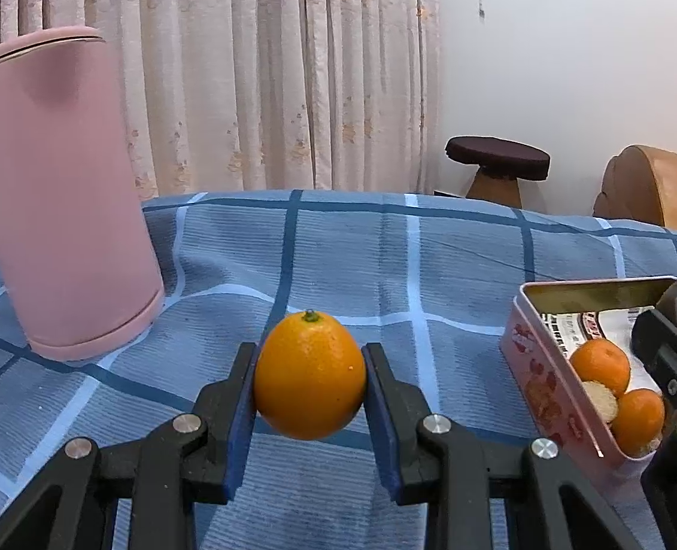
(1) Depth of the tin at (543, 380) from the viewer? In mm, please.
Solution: 183 mm
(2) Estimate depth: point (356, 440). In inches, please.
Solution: 7.2 in
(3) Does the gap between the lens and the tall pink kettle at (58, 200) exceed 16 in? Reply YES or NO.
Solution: NO
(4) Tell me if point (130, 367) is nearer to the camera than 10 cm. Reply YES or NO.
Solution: NO
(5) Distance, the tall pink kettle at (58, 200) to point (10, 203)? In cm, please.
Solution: 3.6 cm
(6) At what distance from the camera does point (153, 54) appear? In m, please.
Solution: 0.807 m
